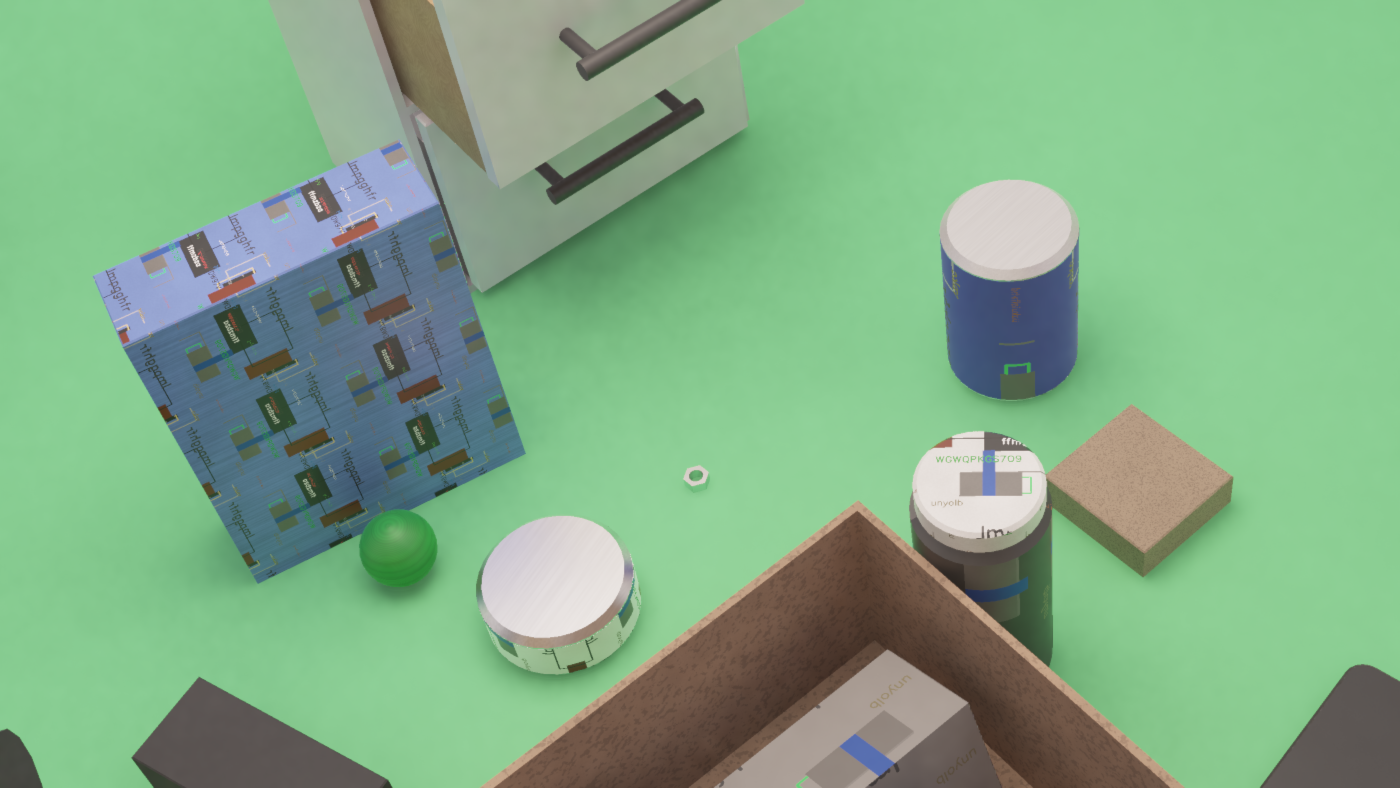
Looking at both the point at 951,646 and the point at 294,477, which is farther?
the point at 294,477

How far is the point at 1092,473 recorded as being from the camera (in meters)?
1.042

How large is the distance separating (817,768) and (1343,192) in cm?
52.2

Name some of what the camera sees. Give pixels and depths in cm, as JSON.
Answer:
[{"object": "box", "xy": [317, 358], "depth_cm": 100.8}]

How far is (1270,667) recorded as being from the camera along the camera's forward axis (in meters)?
0.982

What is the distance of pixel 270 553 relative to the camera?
109.1 cm

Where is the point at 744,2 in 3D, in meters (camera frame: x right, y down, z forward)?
(0.024, -0.215, 1.076)

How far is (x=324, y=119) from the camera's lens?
49.79 inches

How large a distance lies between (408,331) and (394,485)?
0.115 meters

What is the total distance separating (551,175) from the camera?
3.805ft

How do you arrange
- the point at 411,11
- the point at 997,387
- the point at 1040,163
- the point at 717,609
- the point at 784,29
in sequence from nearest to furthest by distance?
the point at 717,609, the point at 411,11, the point at 997,387, the point at 1040,163, the point at 784,29

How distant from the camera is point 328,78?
119.2cm

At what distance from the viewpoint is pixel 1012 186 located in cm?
106.3

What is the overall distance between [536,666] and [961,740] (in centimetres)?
24.4

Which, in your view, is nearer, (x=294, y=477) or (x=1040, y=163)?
(x=294, y=477)

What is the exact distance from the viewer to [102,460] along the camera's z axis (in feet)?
3.867

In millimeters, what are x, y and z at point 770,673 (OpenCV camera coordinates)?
(35, 138, 969)

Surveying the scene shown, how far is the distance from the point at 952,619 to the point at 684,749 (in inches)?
5.90
